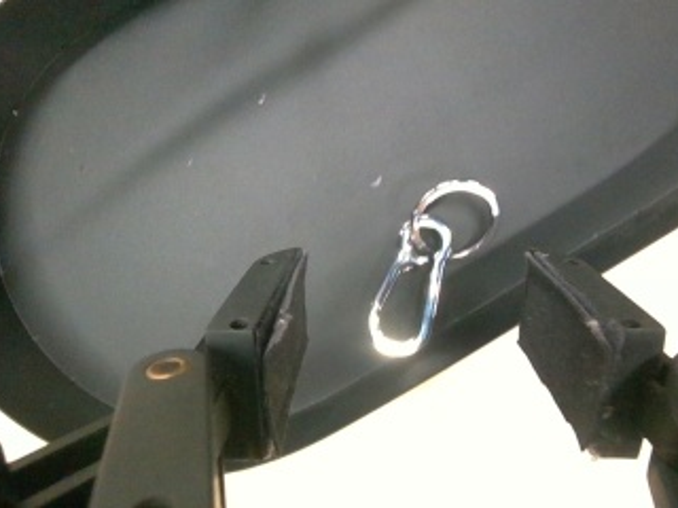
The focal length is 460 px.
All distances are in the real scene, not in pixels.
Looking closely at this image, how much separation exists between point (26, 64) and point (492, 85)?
154mm

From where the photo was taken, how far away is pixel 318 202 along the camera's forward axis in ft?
0.528

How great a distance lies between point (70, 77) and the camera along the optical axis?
16.3cm

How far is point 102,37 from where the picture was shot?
0.528ft

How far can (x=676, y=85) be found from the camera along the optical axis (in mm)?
151

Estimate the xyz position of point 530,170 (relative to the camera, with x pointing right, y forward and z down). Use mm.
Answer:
(67, 156, -29)

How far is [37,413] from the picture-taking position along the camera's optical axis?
0.147 metres

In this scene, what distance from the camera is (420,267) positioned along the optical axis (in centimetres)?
15.9

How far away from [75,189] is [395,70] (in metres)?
0.118

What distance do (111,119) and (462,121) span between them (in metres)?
0.121

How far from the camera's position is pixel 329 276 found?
0.162 metres

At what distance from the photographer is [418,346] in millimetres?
158

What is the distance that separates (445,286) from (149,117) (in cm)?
11.8

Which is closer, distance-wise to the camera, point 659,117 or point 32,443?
point 659,117

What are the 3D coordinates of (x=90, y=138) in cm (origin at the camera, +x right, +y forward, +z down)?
(-8.5, 16.4, -4.0)

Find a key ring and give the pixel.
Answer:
[412, 291]
